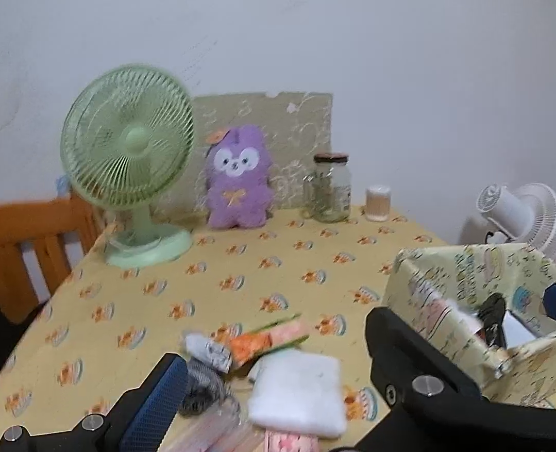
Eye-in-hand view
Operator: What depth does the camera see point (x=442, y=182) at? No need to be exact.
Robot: 0.80 m
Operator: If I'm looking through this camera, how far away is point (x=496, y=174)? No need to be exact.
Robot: 0.81 m
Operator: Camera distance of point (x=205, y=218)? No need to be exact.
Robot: 0.70 m
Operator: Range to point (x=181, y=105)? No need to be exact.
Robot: 0.45 m
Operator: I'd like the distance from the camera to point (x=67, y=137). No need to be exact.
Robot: 0.36 m
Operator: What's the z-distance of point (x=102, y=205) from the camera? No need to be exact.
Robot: 0.42 m
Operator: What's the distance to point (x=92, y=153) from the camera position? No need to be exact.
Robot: 0.38 m
